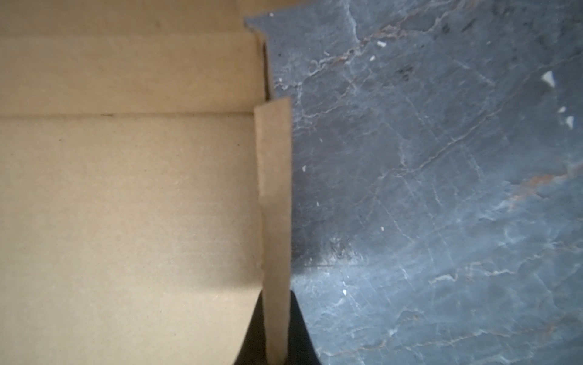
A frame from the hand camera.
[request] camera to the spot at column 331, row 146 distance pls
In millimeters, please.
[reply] 108 mm
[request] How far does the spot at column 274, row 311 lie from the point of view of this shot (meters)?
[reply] 0.069 m
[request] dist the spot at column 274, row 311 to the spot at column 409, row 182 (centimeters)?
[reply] 9.3 cm
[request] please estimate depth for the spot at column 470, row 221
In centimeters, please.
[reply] 11.4 cm
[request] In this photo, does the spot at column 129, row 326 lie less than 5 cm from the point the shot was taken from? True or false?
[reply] False
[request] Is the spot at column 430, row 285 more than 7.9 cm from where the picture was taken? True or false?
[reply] True
